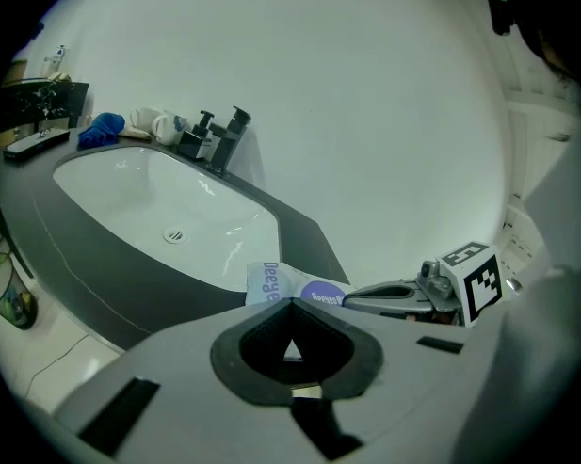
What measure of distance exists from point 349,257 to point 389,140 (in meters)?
0.545

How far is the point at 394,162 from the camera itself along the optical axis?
45.0 centimetres

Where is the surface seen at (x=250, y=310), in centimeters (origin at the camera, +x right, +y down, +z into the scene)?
(-2.5, 5.0, 8.1)

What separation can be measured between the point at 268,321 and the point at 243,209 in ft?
1.116

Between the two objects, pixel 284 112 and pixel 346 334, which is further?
pixel 284 112

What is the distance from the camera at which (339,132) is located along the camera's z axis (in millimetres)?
391

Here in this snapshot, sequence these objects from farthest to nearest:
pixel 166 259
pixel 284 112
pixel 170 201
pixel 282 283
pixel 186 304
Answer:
pixel 284 112, pixel 170 201, pixel 166 259, pixel 282 283, pixel 186 304

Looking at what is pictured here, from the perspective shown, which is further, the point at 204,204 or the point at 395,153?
the point at 395,153

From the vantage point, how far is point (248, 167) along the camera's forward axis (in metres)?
0.425

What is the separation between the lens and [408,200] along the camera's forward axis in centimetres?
54.4

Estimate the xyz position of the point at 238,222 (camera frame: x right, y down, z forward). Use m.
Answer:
(-0.137, -0.025, 0.361)

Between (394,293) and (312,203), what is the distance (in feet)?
1.323

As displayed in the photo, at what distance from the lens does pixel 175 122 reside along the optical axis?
0.267 m

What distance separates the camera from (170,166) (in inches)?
11.45

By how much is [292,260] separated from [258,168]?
331 millimetres

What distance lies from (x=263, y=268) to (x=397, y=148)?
629mm

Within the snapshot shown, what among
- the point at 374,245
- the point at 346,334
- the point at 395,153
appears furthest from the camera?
the point at 374,245

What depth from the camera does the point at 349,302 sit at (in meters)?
0.158

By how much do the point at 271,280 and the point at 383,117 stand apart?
609 millimetres

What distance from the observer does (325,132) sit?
389 millimetres

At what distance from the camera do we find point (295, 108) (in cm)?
34.5

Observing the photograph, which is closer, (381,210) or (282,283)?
(282,283)

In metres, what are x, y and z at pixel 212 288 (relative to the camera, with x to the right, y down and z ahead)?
(-0.077, 0.056, 0.124)
